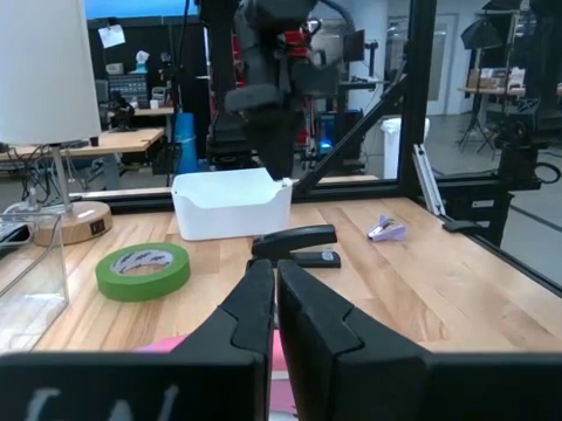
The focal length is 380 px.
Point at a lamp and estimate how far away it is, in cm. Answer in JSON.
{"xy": [29, 30], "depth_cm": 52.1}
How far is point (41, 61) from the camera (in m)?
0.539
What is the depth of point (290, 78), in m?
0.430
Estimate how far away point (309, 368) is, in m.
0.075
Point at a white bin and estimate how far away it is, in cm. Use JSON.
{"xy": [234, 193], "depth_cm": 70.3}
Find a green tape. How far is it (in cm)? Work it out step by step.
Location: (123, 287)
Endpoints: (97, 281), (189, 263)
Size in the image = √((189 - 97)² + (281 - 263)²) = 94 px
True size ≈ 11.4 cm
Distance from the camera = focal length · true size / size in the image = 380 · 11.4 / 94 = 46.1 cm
